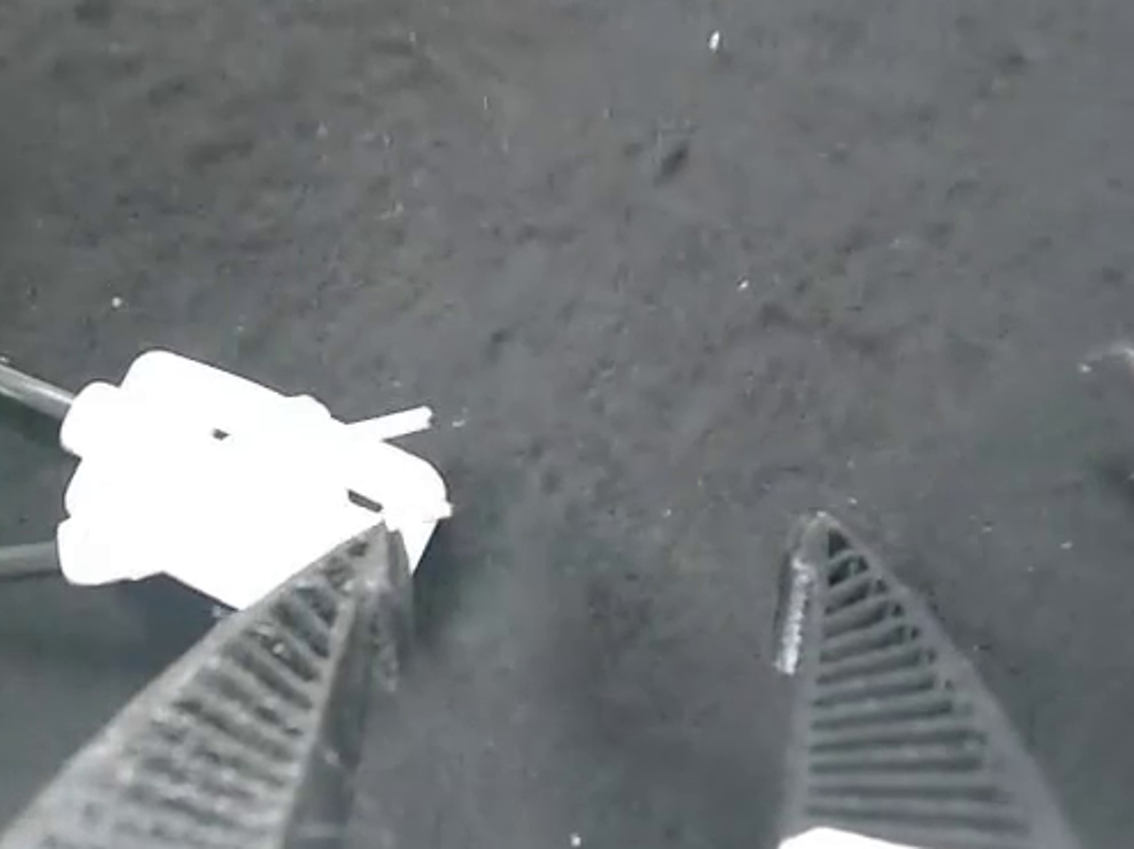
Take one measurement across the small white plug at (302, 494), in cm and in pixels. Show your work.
Physical size ~ 5.6 cm
Opposite edges: (79, 462), (449, 515)
Size in pixels = sqrt((449 - 79)**2 + (515 - 462)**2) = 374 px
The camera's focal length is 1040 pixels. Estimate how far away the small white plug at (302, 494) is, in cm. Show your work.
Depth = focal length * physical size / size in pixels = 1040 * 5.6 / 374 = 15.6 cm
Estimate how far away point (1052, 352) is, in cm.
17.5
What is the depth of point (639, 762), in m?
0.16
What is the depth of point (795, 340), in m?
0.17
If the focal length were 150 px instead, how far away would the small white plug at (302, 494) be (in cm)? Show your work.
Depth = focal length * physical size / size in pixels = 150 * 5.6 / 374 = 2.2 cm
